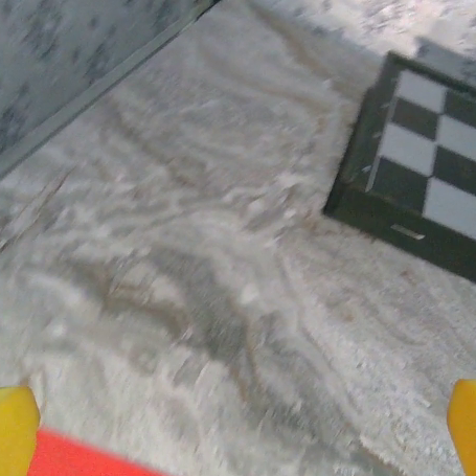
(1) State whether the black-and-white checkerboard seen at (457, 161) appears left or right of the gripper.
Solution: I'd say right.
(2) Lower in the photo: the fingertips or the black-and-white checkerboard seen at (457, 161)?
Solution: In the photo, the fingertips appear lower than the black-and-white checkerboard seen at (457, 161).
